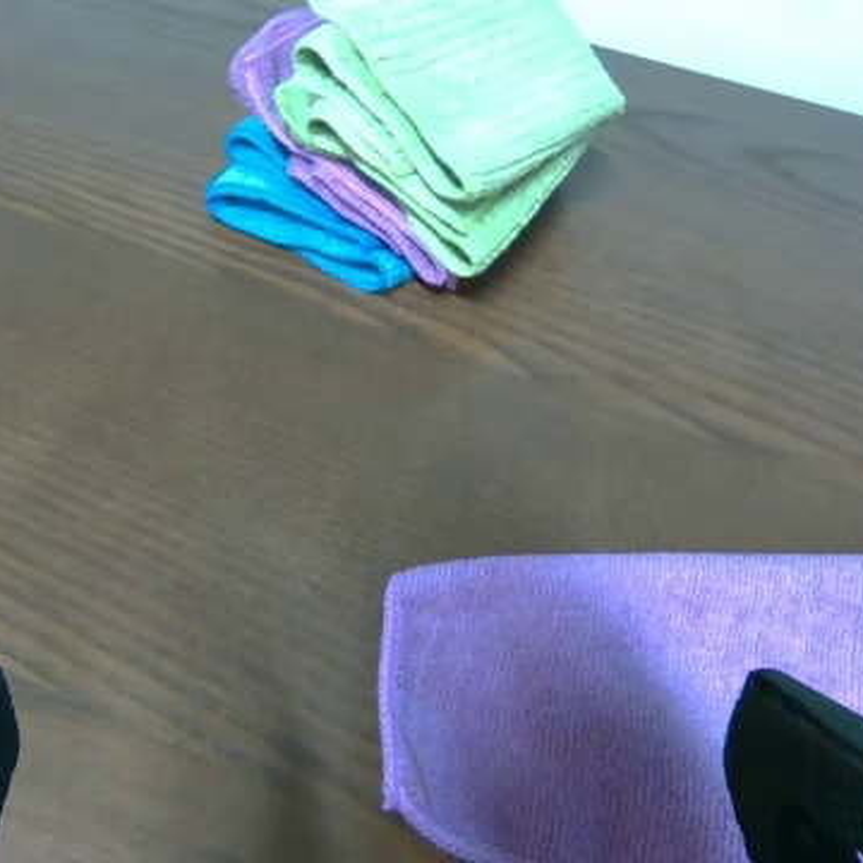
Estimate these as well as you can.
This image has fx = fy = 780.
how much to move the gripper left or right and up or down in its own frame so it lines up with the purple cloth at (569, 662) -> right 5.7 centimeters and down 7.8 centimeters
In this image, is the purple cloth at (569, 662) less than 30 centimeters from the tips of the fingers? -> yes
